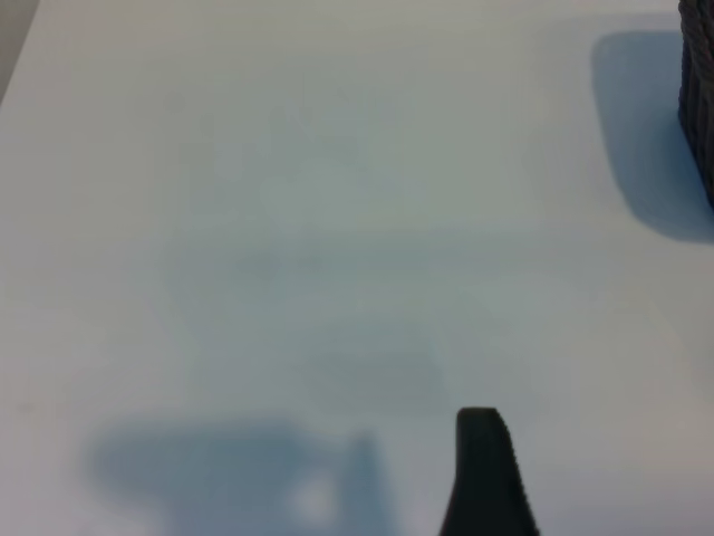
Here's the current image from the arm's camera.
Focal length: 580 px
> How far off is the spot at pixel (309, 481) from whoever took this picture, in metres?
0.308 m
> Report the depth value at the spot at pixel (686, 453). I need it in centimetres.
31.3 cm
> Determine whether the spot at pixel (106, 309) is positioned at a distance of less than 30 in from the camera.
yes
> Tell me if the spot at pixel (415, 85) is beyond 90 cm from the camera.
no
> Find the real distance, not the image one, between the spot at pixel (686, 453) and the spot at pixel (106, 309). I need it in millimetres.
347 mm
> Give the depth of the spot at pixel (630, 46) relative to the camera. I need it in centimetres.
48.7 cm
